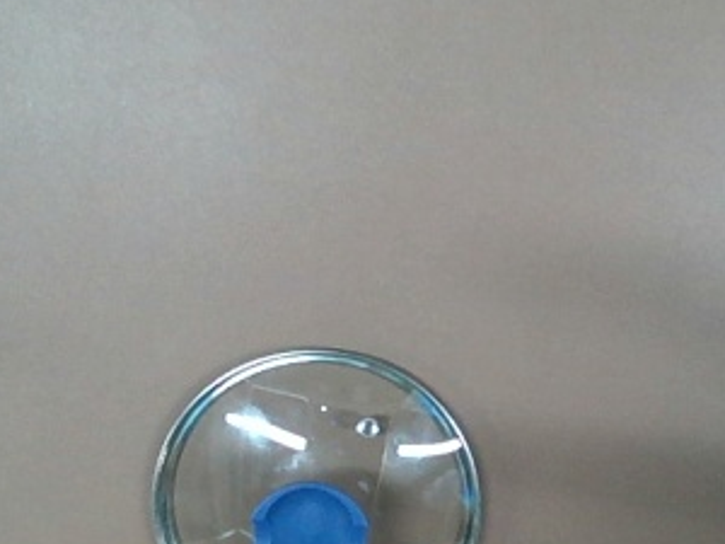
what is distance of point (312, 533) to the camera
Report lengths in inches.
17.5 in.
Next, the distance between point (489, 317) and point (361, 463). Report lengths in inches.
4.0 in.
Let me check the distance from point (59, 223) to point (718, 371). Report lengths in inches.
13.7 in.
Depth of point (718, 371) from the viewer? Report lengths in inches.
18.9 in.
